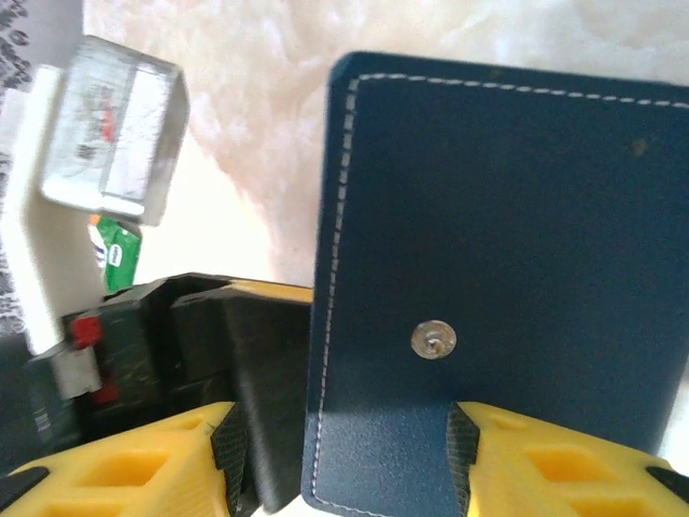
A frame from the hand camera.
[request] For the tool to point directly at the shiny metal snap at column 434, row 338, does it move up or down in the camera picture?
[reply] up
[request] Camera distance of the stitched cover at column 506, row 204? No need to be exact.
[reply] approximately 8 cm
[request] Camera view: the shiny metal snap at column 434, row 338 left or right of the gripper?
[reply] right
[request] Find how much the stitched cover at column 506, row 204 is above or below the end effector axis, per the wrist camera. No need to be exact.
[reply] up by 5 cm
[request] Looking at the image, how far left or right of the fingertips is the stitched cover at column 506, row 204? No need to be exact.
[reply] right by 3 cm
